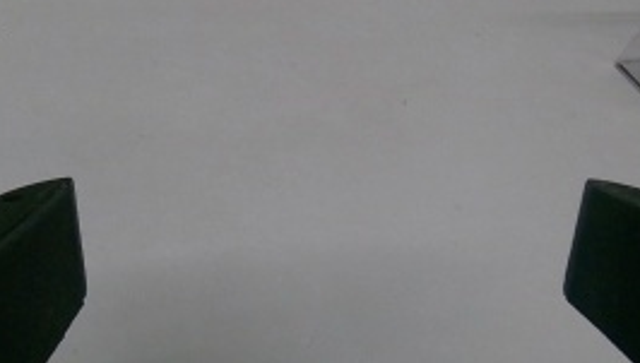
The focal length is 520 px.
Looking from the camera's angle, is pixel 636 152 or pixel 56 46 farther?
pixel 636 152

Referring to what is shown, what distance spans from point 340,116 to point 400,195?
5.0cm

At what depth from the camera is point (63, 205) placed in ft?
0.270

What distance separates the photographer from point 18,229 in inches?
2.80

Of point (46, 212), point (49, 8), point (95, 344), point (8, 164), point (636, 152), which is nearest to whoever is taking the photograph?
point (46, 212)

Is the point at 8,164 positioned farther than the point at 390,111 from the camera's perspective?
No

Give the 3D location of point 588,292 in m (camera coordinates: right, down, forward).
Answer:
(0.048, 0.020, 0.096)

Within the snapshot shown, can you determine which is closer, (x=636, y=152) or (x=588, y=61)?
(x=636, y=152)

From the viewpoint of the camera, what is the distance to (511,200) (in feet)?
0.770

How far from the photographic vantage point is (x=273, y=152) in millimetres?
224

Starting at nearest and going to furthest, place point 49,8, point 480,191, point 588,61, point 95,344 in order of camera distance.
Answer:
1. point 95,344
2. point 480,191
3. point 49,8
4. point 588,61

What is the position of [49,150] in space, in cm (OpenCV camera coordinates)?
(-10.7, -1.2, 20.0)

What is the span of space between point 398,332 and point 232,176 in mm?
88

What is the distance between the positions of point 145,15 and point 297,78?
8.7 centimetres

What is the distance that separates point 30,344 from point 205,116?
0.540 ft

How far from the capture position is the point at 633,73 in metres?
0.322

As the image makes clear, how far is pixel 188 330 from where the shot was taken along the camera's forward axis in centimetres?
16.6

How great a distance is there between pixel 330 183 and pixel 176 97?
0.264ft

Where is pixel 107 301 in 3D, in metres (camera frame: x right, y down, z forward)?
(-0.070, 0.039, 0.166)

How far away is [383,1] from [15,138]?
0.222m

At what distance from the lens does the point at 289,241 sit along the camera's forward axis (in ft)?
0.644

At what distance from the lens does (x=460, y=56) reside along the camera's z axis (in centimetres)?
30.2

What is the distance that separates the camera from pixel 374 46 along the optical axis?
0.291 metres
